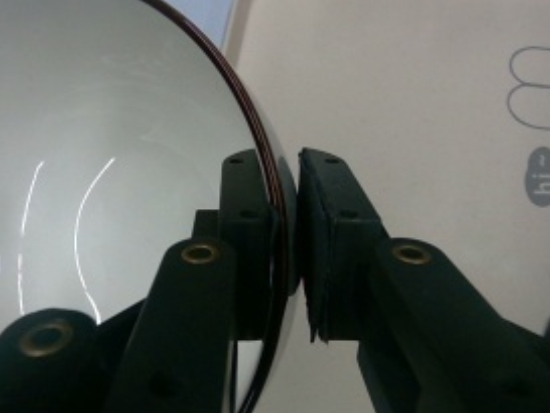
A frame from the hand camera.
(1) What distance separates the surface at column 405, row 160 from the camera, in cm? Round it. Answer in a sentence.
Solution: The distance between the lens and the surface at column 405, row 160 is 25 cm.
(2) How far is the surface at column 275, row 383 from me, looking through this camera, in cm? Round it. Answer in a sentence.
Solution: From where the picture was taken, the surface at column 275, row 383 is about 23 cm away.
(3) Which one is closer up, the white bowl located at column 25, row 214 or the surface at column 214, row 341? Answer in a sentence.
Solution: Looking at the white bowl located at column 25, row 214 and the surface at column 214, row 341, what sits nearer the lens is the surface at column 214, row 341.
(4) How far does the surface at column 270, row 43 lie from the point of view of this shot, in cm? Round it. Answer in a sentence.
Solution: The camera is separated from the surface at column 270, row 43 by 27 cm.
